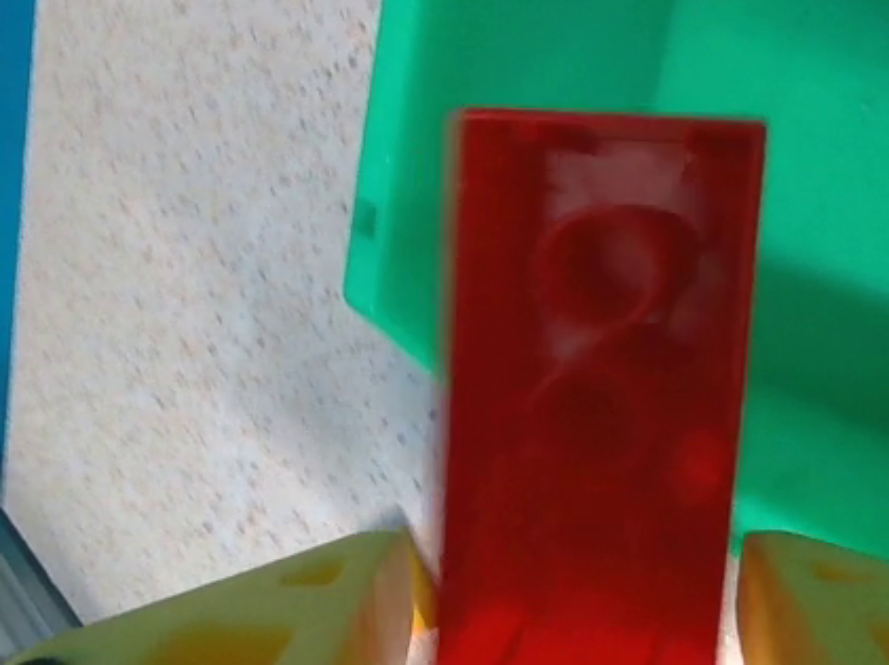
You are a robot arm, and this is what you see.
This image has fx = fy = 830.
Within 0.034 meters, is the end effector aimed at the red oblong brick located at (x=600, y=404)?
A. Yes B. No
A

